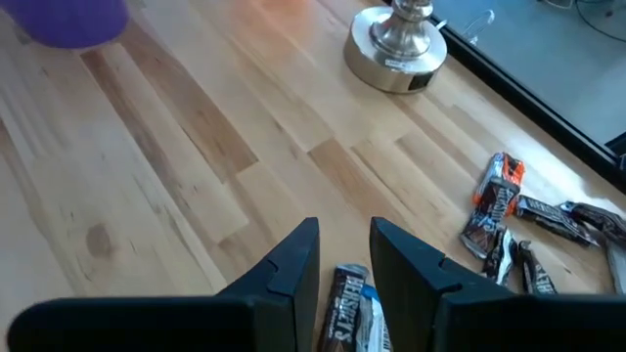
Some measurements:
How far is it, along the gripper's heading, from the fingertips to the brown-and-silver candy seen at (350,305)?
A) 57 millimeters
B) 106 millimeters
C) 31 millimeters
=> B)
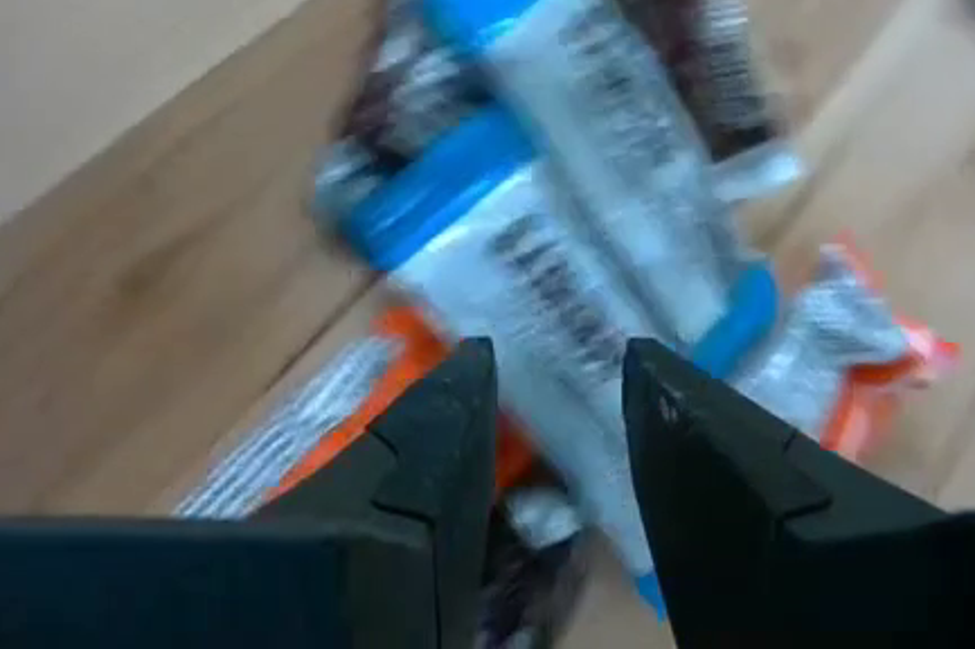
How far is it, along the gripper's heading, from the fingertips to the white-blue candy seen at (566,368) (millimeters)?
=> 10 millimeters.
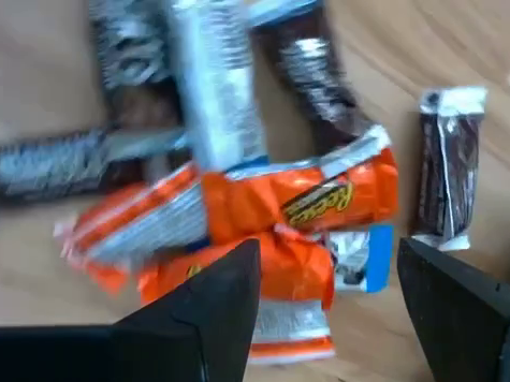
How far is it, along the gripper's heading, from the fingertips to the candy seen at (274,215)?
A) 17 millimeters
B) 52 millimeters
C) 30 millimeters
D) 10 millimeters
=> C)
